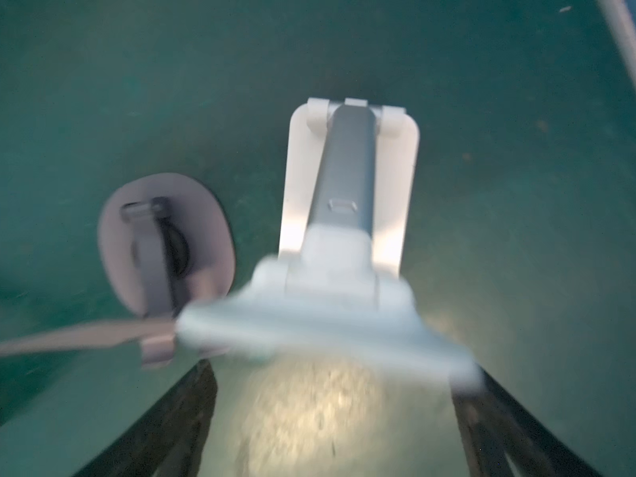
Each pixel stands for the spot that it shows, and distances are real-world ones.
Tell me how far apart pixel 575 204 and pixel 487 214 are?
4.3cm

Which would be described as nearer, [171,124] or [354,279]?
[354,279]

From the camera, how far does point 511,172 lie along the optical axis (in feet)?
0.439

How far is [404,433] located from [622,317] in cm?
13.1

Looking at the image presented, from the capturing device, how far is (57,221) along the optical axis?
16.1 cm

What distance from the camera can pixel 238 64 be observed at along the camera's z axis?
5.43 inches

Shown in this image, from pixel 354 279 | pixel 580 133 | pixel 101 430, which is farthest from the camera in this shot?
pixel 101 430

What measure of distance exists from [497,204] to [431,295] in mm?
56

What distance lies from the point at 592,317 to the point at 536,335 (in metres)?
0.029

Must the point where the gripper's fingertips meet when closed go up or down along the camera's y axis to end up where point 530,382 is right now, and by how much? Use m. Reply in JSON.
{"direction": "down", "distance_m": 0.027}

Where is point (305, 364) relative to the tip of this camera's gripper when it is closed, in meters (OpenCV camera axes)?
(-0.010, 0.021, 0.063)

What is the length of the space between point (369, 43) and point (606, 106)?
11.9 cm

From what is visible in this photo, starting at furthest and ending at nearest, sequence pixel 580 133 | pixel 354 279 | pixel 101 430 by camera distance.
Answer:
pixel 101 430, pixel 580 133, pixel 354 279

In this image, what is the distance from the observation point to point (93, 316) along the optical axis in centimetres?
16.8

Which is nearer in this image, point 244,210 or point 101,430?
point 244,210

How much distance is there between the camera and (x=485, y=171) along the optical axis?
13.5cm

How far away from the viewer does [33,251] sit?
0.542 ft

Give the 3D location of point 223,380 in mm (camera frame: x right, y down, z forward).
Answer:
(-57, 80, 166)

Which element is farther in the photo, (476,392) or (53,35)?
(53,35)

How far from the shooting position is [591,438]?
15.1cm

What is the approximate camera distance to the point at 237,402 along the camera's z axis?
0.168 meters

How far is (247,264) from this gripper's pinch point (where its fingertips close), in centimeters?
7.9

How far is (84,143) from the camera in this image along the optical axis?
0.498ft

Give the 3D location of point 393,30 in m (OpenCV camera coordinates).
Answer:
(0.038, -0.096, 0.129)

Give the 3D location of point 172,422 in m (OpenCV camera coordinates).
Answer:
(-0.040, 0.047, 0.075)

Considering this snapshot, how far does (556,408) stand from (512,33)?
18.7cm

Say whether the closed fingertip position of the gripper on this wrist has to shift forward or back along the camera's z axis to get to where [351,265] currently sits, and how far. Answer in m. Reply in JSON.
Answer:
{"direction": "back", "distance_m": 0.025}
